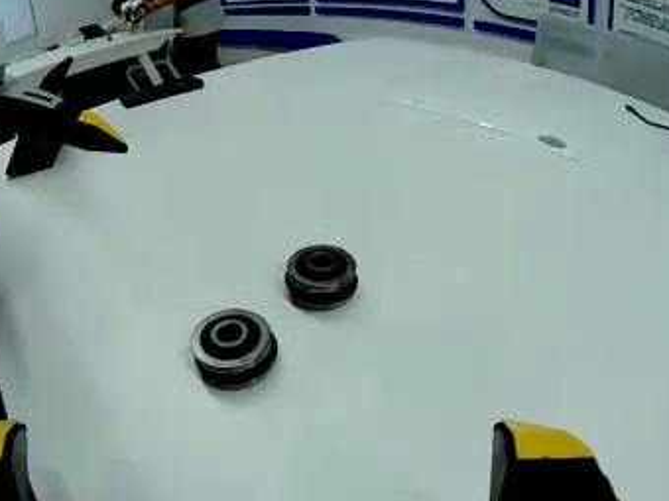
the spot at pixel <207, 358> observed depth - 0.188 m
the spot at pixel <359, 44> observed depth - 1.060 m
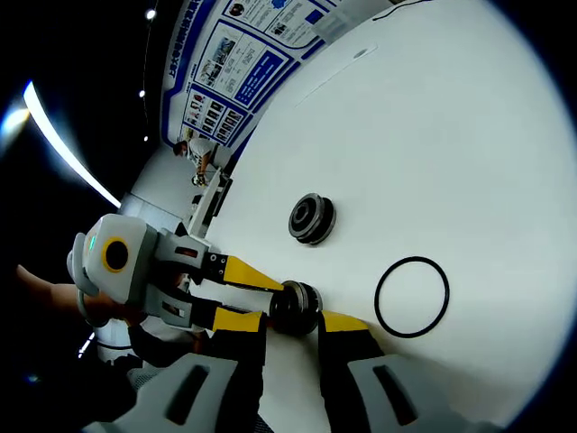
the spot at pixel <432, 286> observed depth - 0.072 m
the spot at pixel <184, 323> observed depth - 0.119 m
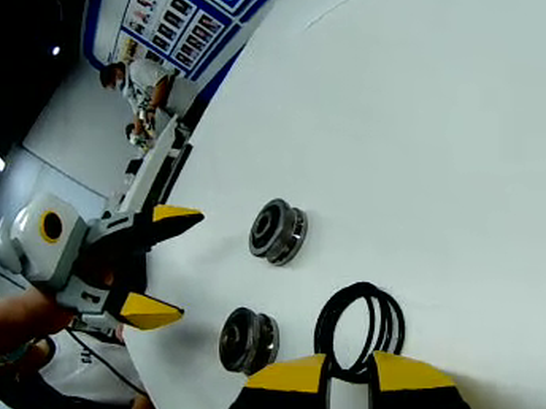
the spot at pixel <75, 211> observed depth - 0.276 m
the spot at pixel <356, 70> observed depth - 0.267 m
